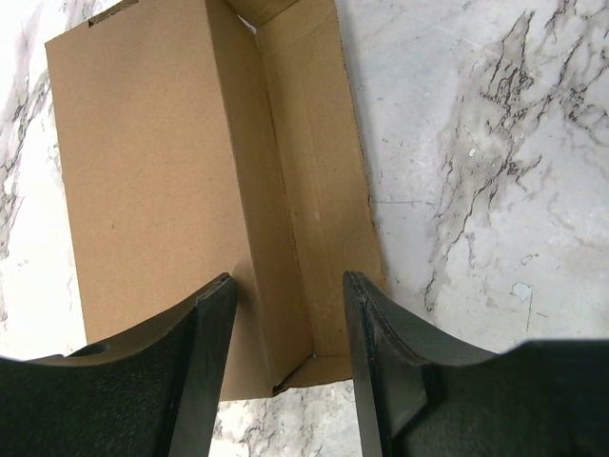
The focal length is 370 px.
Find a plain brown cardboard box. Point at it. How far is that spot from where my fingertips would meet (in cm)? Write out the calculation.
Where the fingertips would meet: pixel (289, 279), depth ≈ 14.9 cm
Plain brown cardboard box: pixel (212, 161), depth ≈ 15.4 cm
Ahead = object depth - fingertip depth = 15.4 - 14.9 = 0.5 cm
Right of the fingertips ≈ -3.2 cm
Down from the fingertips ≈ -4.8 cm
Straight-line distance = √(ahead² + right² + down²) = √(0.5² + (-3.2)² + (-4.8)²) = 5.8 cm
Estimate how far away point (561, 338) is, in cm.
15.3
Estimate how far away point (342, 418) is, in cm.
18.5
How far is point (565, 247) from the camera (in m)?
0.153
